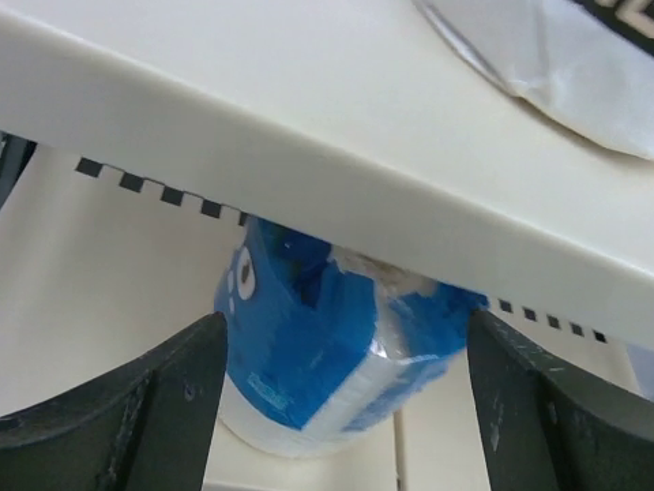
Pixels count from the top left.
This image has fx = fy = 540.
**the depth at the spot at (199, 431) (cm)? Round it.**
12

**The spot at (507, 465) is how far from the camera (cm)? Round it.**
11

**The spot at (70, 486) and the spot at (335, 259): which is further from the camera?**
spot at (335, 259)

